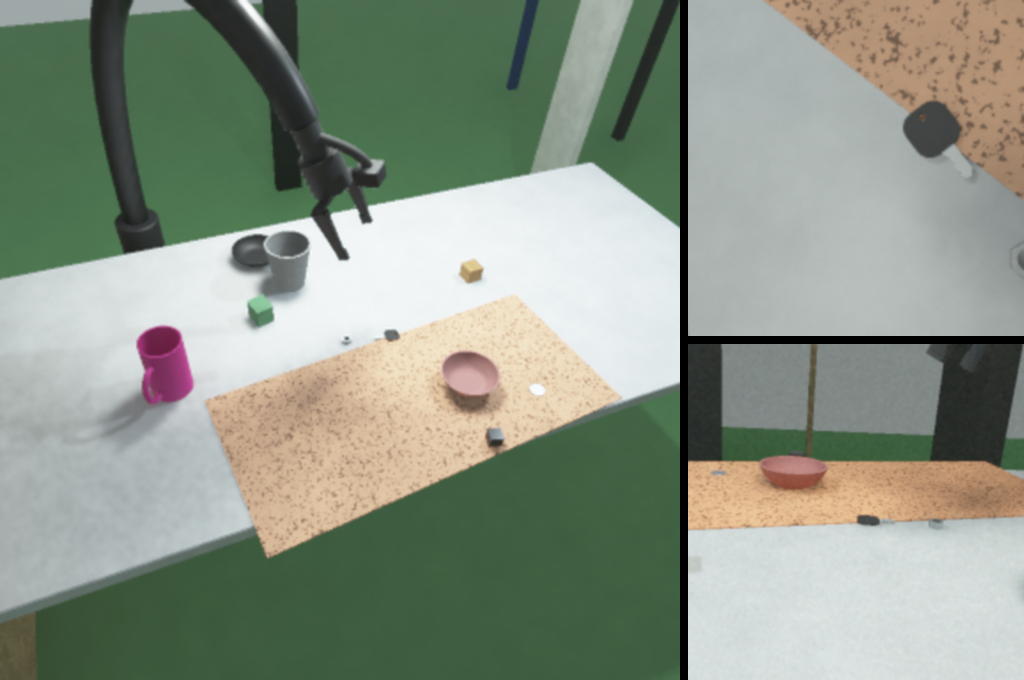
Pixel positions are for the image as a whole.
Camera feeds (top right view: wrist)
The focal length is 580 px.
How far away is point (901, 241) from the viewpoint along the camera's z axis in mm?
300

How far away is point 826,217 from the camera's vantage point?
0.309 metres

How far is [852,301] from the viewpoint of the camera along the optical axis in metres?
0.302

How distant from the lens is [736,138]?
1.062 ft

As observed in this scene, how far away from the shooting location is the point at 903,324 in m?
0.296

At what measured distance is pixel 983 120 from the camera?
11.62 inches

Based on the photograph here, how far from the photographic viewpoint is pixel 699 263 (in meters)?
0.320
